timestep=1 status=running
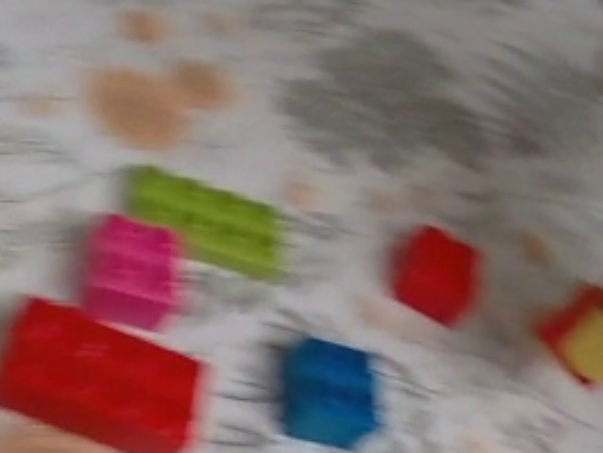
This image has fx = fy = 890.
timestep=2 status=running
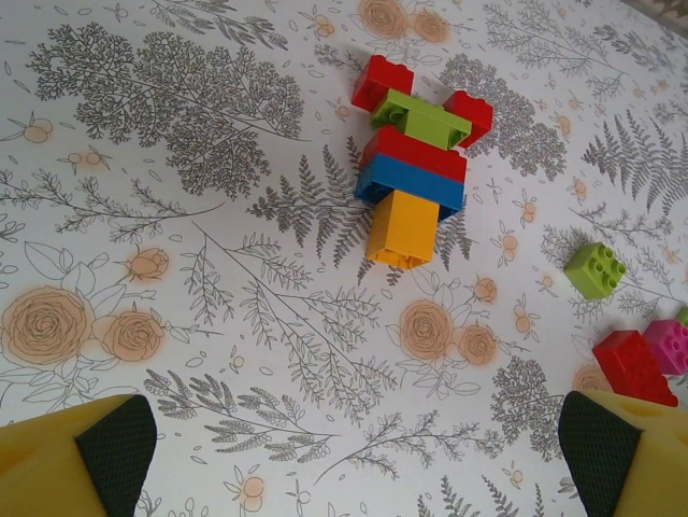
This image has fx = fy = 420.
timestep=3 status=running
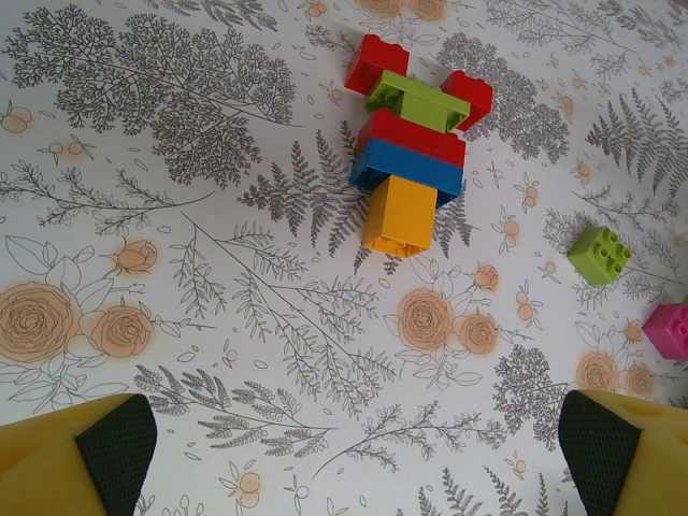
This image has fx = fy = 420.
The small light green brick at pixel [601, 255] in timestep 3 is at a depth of 0.30 m.
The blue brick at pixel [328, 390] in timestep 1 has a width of 0.04 m.
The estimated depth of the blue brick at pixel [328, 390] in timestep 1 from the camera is 0.31 m.
